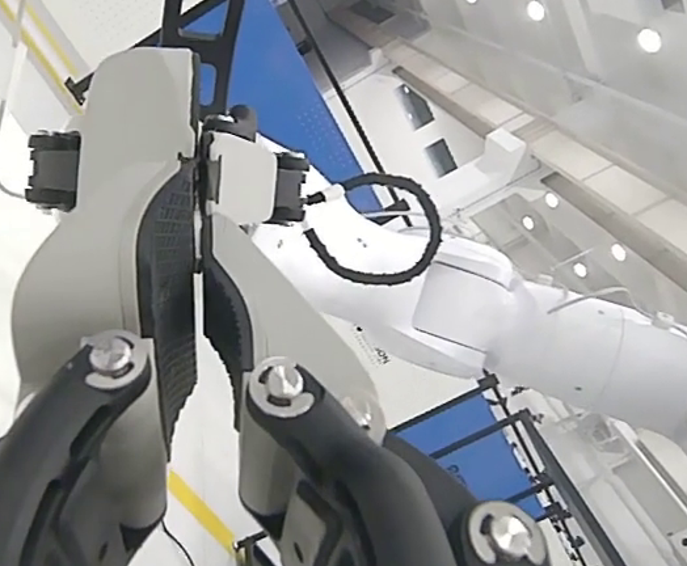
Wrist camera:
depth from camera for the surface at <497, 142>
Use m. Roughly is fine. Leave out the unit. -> 7.8
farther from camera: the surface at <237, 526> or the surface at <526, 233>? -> surface at <526, 233>
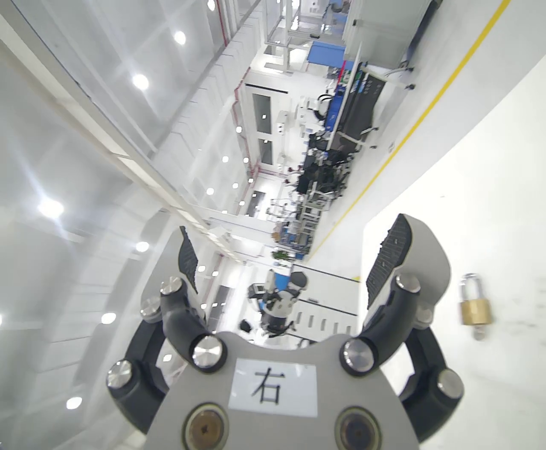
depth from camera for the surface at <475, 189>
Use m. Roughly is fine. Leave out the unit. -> 0.3
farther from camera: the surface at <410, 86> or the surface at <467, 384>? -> surface at <410, 86>
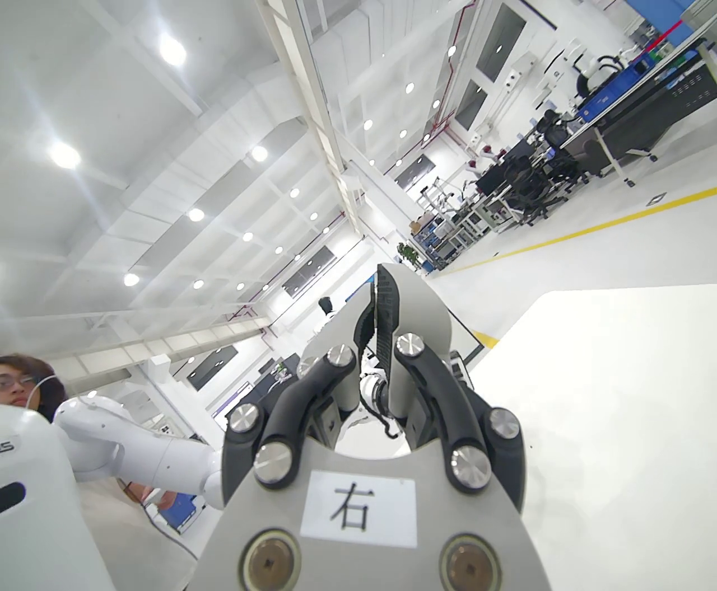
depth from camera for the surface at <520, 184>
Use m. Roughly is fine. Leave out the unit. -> 4.1
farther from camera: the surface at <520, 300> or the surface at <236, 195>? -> surface at <236, 195>
